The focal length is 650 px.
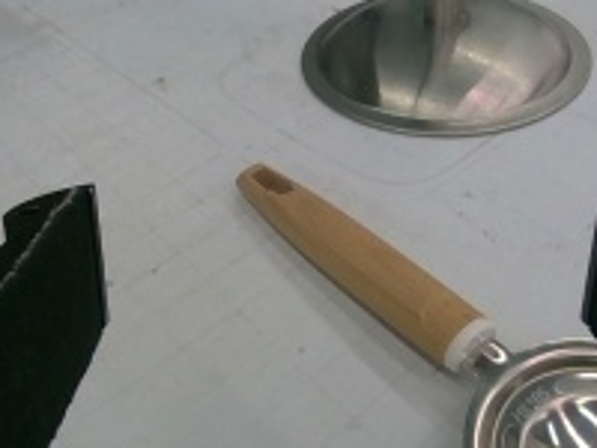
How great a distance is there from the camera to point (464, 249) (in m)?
0.24

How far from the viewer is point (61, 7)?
43.5 centimetres

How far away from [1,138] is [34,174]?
4.3 cm

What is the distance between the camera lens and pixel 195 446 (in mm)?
195

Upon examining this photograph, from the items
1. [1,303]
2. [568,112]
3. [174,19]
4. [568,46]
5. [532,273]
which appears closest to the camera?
[1,303]

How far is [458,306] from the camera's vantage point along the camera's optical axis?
0.20 metres

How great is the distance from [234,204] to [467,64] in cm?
14.0

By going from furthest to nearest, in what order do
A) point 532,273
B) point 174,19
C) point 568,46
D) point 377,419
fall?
point 174,19
point 568,46
point 532,273
point 377,419

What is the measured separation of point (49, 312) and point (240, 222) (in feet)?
0.61

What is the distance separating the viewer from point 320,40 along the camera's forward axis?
355mm

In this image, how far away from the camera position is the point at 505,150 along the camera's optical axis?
28.3cm

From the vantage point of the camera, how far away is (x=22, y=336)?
72 millimetres

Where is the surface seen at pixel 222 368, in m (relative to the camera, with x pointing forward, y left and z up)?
(0.215, 0.025, -0.047)

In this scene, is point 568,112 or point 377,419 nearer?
point 377,419

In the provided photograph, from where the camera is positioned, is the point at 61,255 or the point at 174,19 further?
the point at 174,19

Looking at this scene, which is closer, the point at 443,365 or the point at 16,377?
the point at 16,377

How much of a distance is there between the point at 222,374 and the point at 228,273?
44mm

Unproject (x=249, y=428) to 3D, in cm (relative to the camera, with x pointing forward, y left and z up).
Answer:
(19.9, 1.5, -6.2)

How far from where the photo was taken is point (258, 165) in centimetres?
27.1

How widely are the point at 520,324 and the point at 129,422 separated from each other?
0.13m

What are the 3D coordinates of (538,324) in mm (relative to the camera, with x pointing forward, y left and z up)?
(219, -79, -33)

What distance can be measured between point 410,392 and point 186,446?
7.0cm

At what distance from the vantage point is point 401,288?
8.31 inches
